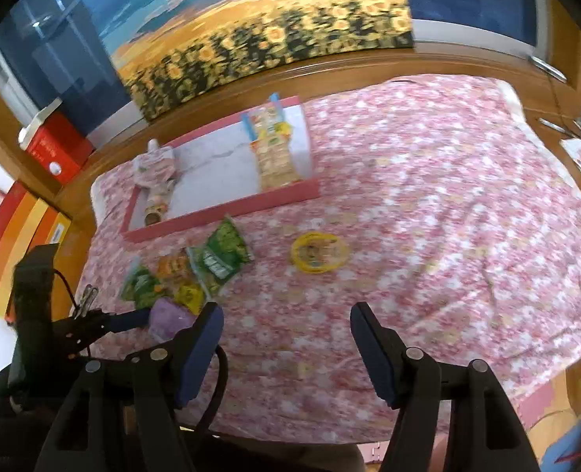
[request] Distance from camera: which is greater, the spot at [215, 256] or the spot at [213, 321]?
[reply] The spot at [215, 256], it's more distant.
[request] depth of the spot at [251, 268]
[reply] The depth is 23.1 cm.
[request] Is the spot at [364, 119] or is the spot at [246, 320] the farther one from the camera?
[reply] The spot at [364, 119] is the farther one.
